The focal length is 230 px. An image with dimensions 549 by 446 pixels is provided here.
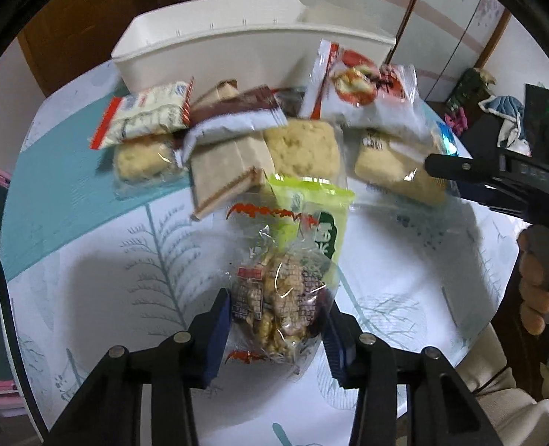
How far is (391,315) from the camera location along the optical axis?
124mm

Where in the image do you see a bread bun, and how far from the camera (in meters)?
(302,150), 0.137 meters

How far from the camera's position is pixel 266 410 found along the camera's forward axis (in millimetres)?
95

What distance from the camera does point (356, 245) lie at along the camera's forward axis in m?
0.142

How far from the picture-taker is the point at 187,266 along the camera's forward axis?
127mm

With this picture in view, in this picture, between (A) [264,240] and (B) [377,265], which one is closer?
(A) [264,240]

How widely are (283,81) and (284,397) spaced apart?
27.9 cm

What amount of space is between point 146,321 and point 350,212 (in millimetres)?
151

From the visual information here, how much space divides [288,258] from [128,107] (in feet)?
0.543

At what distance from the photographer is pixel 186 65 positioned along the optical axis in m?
0.155

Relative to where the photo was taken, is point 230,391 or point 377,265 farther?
point 377,265

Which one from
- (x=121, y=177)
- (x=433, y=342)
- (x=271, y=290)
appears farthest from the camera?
(x=121, y=177)

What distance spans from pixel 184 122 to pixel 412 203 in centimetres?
18.4

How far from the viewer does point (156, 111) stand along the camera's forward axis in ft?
0.420

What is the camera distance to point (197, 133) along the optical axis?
132mm

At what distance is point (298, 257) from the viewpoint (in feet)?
0.306

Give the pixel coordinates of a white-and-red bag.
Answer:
(365, 87)

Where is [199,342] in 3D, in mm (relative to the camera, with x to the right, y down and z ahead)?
(-26, 42, 69)

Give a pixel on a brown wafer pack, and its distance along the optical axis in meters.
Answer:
(229, 172), 0.139 meters

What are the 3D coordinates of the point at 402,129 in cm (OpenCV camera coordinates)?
(10.4, -7.7, 15.2)

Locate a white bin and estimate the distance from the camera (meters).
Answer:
(236, 50), 0.160 meters

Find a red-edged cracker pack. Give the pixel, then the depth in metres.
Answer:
(147, 113), 0.126 metres
